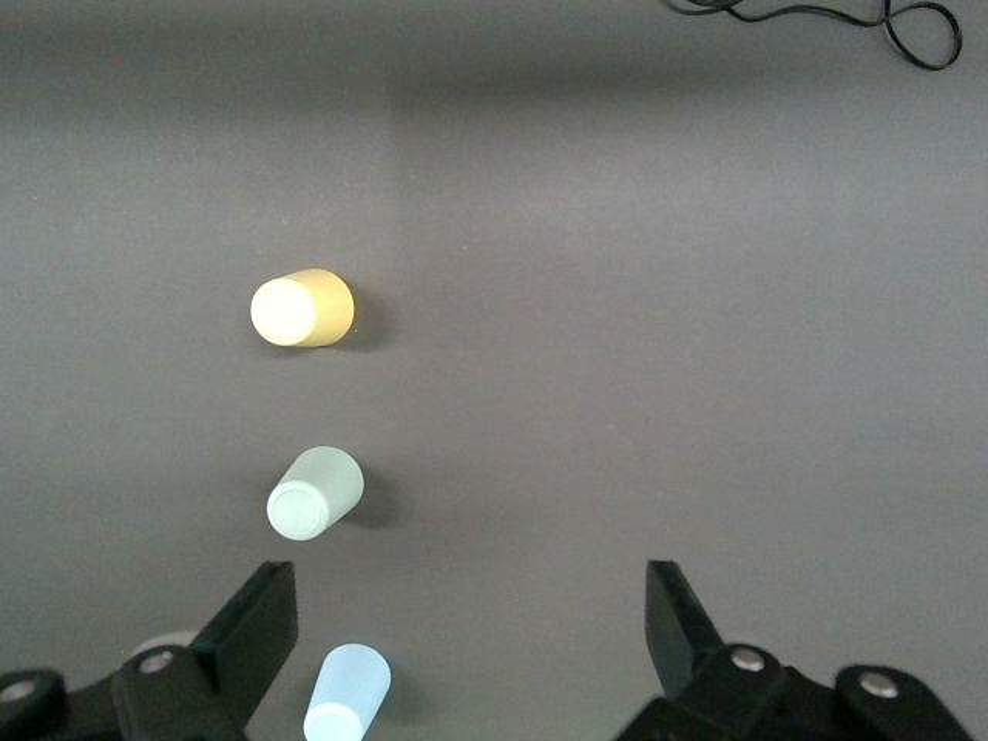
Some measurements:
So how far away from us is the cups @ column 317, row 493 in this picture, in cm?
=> ~52.6 centimeters
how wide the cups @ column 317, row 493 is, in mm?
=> ~64 millimeters
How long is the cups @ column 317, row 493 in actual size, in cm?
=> ~10.3 centimeters
